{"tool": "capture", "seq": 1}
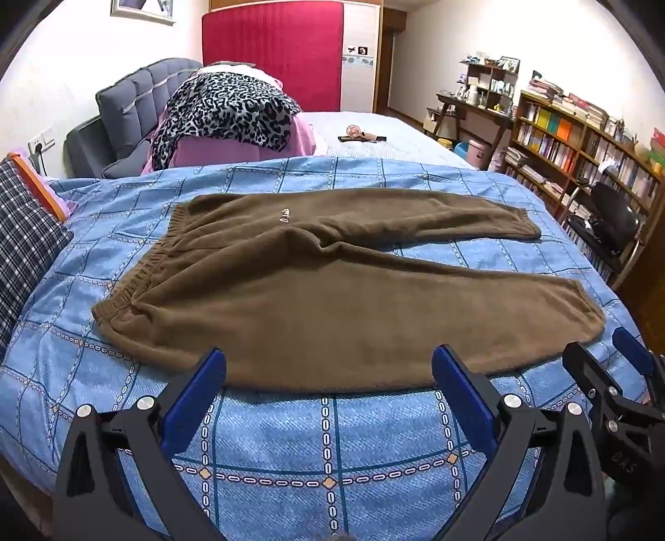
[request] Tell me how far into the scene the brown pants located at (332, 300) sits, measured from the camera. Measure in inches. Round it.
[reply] 14
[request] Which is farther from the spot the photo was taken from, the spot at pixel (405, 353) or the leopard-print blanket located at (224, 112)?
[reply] leopard-print blanket located at (224, 112)
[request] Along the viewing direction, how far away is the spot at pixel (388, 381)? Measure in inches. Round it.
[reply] 11
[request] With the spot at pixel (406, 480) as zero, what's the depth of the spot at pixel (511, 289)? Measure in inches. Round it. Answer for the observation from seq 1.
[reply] 8
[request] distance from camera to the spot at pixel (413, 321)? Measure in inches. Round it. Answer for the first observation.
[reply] 13
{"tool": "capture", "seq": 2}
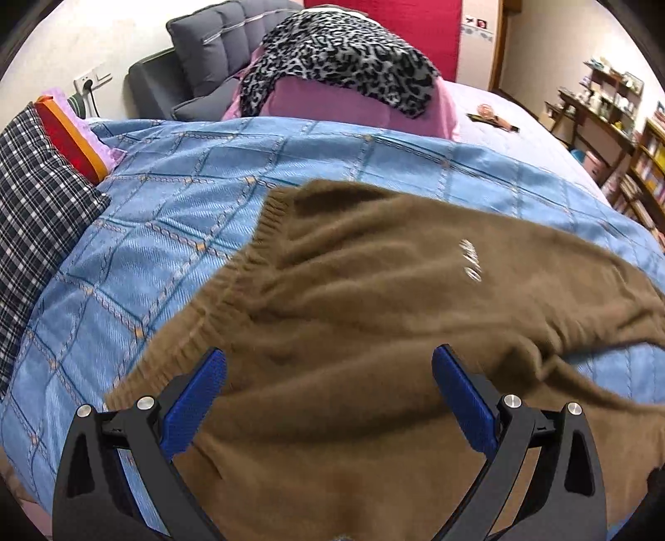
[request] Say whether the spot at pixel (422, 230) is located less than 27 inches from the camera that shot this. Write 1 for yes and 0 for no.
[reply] 1
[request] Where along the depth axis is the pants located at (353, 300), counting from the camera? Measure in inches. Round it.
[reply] 9
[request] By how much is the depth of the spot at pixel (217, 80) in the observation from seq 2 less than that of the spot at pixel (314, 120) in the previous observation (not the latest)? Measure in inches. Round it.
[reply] 45
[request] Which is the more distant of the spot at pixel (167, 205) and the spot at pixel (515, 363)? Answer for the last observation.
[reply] spot at pixel (167, 205)
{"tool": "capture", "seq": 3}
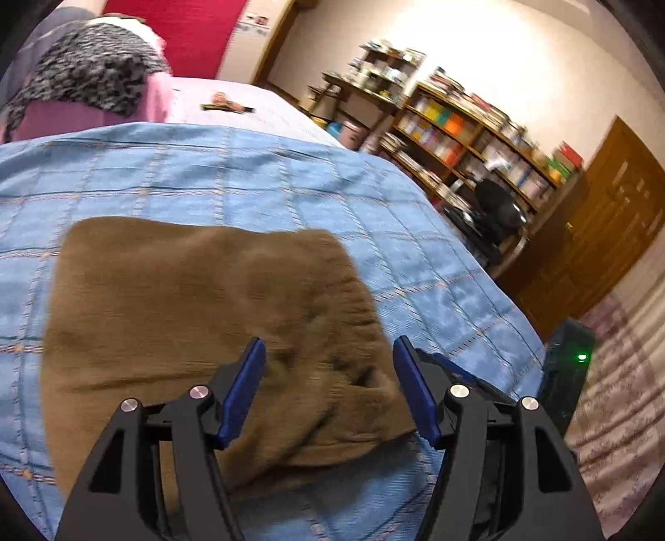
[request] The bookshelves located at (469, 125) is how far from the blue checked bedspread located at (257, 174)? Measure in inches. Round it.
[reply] 83
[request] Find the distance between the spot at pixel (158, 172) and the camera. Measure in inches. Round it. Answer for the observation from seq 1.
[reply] 23
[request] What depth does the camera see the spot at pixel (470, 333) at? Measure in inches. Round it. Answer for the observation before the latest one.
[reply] 7
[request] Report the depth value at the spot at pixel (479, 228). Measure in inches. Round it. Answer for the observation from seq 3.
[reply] 51
